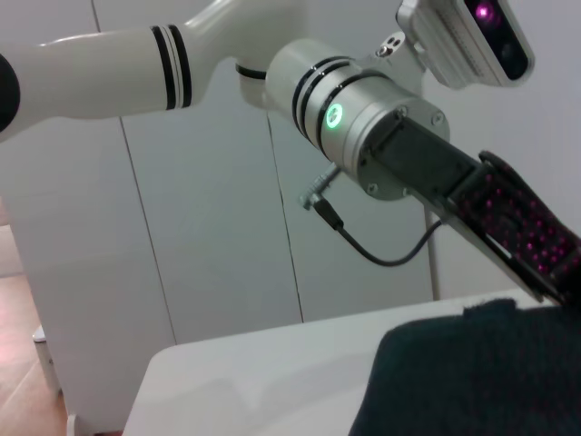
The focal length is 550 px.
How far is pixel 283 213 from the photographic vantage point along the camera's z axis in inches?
52.22

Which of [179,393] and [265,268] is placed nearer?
[179,393]

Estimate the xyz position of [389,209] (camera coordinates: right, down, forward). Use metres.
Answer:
(0.223, -0.025, 1.310)

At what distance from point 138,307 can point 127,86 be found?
45.39 inches

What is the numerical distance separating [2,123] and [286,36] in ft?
0.68

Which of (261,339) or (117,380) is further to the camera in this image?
(117,380)

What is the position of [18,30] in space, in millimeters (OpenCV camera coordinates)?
(-594, -405, 1185)

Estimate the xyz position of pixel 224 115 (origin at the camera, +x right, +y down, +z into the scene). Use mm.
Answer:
(-162, -234, 1240)

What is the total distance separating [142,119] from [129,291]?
46.2 cm

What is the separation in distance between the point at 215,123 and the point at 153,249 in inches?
14.38

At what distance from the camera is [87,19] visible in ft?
3.83

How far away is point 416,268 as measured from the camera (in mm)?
1379

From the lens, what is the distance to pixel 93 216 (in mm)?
1364

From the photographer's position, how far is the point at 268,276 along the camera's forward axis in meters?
1.40

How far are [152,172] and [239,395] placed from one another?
0.83 meters

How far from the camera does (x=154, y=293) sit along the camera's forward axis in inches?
56.65

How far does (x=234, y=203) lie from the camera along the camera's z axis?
131.9 centimetres

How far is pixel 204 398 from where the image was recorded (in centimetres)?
57.6

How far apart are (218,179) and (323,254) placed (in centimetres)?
32.0

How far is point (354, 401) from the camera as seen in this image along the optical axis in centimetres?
54.0

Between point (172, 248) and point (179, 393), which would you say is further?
point (172, 248)
